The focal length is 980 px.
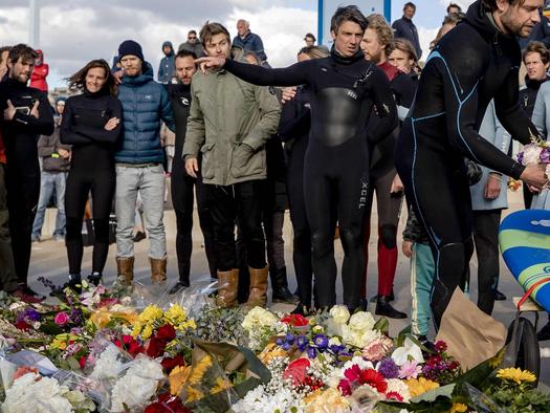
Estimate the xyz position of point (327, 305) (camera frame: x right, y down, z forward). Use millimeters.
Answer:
(347, 654, 6451)

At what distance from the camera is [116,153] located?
8.86 m

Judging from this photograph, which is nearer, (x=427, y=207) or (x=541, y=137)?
(x=427, y=207)

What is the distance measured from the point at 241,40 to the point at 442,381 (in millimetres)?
14523

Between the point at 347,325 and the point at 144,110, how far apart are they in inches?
201

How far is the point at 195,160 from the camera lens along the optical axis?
27.5 ft

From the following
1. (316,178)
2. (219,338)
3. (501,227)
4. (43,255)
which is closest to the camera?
(219,338)

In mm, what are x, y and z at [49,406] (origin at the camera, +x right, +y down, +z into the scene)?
(-751, 668, 3354)

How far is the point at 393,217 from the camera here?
8164 mm

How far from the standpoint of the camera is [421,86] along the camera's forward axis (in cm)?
501

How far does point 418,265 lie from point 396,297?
9.65 feet

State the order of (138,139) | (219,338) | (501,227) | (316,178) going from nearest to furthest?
(219,338)
(501,227)
(316,178)
(138,139)

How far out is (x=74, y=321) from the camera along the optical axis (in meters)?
5.14

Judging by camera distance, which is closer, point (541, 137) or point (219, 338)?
point (219, 338)

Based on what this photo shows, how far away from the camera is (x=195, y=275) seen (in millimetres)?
10429

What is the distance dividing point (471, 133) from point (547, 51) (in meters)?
3.25

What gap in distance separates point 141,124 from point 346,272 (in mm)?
2882

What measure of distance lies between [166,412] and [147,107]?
5781 millimetres

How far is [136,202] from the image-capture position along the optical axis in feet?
29.8

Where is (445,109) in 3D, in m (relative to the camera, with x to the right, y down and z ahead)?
(0.86, -0.49, 4.86)

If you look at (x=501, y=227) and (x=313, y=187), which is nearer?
(x=501, y=227)

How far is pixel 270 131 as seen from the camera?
8132mm

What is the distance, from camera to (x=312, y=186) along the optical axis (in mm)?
6627
